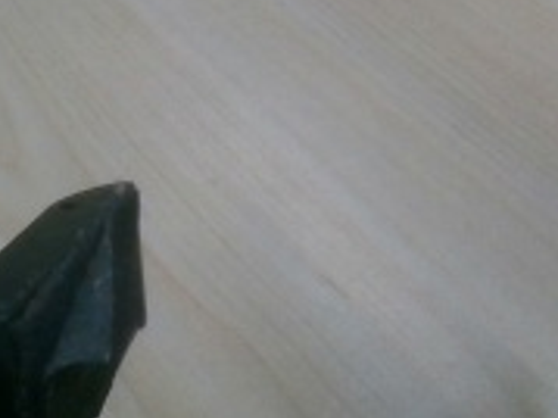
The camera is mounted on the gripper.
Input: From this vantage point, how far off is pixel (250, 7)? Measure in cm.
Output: 17.7 centimetres.
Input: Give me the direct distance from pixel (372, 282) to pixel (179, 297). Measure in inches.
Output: 1.6 inches.
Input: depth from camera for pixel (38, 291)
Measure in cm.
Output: 7.1 centimetres.
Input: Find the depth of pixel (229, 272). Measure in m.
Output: 0.145 metres.
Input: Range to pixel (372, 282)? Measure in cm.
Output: 14.2 centimetres.
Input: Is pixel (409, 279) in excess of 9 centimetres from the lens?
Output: Yes.
